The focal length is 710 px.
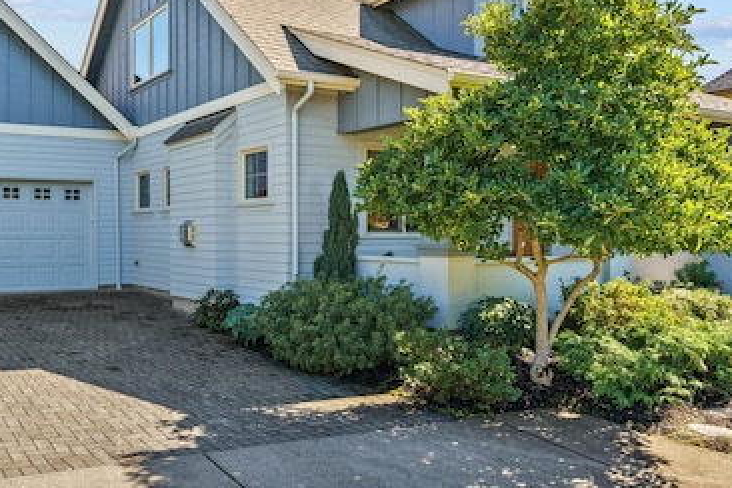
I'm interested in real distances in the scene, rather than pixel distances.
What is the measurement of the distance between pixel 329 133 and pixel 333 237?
61.2 inches

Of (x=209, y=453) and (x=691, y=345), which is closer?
(x=209, y=453)

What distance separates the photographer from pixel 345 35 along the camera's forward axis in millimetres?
11184

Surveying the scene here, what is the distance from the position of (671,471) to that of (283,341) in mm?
4177

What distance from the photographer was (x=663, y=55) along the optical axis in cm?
673

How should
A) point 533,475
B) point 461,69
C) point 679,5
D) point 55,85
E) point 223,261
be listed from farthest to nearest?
point 55,85, point 223,261, point 461,69, point 679,5, point 533,475

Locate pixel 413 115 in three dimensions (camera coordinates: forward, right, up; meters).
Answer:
(7.15, 0.46, 1.30)

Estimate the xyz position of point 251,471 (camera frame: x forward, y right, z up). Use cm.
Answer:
(500, -81, -155)

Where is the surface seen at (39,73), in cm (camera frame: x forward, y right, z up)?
(1365, -669, 349)

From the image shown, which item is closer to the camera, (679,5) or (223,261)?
(679,5)

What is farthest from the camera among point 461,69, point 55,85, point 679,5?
point 55,85

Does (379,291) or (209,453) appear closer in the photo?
(209,453)

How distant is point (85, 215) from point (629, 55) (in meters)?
11.5

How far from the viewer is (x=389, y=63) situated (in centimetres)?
877

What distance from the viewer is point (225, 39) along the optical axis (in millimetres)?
11216

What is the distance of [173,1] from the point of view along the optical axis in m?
12.6

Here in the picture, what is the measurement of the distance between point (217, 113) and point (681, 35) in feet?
23.6

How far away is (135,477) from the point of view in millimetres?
4723

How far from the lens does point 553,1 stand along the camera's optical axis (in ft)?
21.9

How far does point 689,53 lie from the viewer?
6.95m

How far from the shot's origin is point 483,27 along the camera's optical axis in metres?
7.08

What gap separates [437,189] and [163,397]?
3267mm

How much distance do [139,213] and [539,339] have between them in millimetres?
9587
